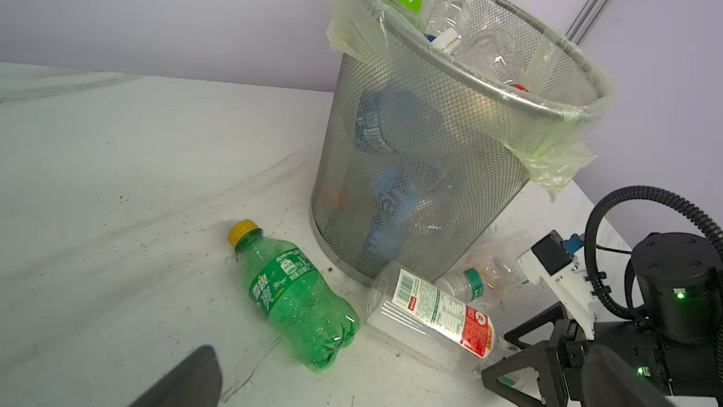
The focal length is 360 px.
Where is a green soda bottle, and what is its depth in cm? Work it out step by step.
Location: (313, 316)
Endpoints: (231, 229), (339, 348)
Apparent span = √((339 − 231)² + (348 − 229)²) = 161 px
Real span ≈ 15.9 cm
Depth = focal length × real span / apparent span = 360 × 15.9 / 161 = 35.6 cm
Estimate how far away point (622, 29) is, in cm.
78.6
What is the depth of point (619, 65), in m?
0.792
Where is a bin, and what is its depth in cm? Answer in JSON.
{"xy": [441, 140], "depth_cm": 29.0}
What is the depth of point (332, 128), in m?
0.375
